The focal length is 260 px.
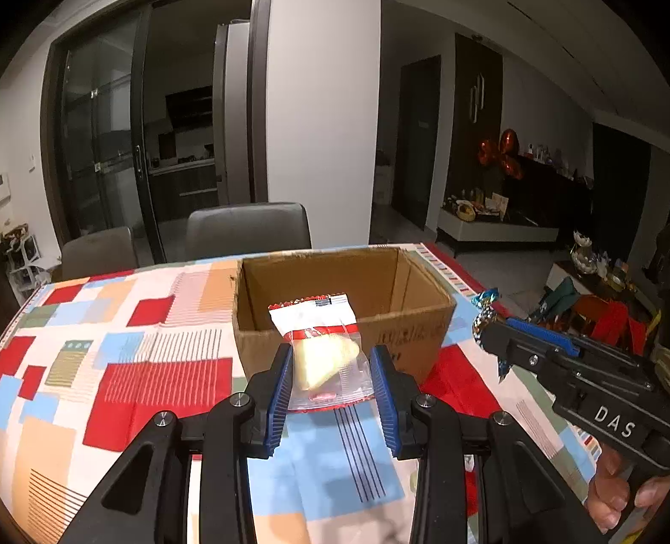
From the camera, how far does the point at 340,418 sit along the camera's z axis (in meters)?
0.29

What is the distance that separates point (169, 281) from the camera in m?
0.55

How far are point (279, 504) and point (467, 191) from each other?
112.52 inches

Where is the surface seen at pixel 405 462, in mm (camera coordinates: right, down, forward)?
(84, 222, 238)

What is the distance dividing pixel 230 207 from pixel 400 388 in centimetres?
75.3

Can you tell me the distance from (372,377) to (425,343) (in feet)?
0.62

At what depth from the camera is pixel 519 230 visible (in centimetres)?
238.3

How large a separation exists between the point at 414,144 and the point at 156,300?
3189 millimetres

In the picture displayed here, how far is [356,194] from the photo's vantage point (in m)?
1.46

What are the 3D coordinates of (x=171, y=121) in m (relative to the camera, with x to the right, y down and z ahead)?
(-2.206, -2.097, 2.610)

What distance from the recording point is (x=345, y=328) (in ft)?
0.42

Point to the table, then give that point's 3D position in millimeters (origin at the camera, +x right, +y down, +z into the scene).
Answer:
(123,337), at (-418, 122, 379)

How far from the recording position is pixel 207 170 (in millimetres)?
2873

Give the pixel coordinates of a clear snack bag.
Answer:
(323,341)

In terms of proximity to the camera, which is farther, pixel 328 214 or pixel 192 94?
pixel 192 94

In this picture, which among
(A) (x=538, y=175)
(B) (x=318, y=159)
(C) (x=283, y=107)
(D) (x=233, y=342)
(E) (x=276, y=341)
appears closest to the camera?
(E) (x=276, y=341)

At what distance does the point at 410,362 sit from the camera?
29.0cm

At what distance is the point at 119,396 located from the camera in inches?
10.59

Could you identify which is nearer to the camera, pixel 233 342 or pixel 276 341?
pixel 276 341
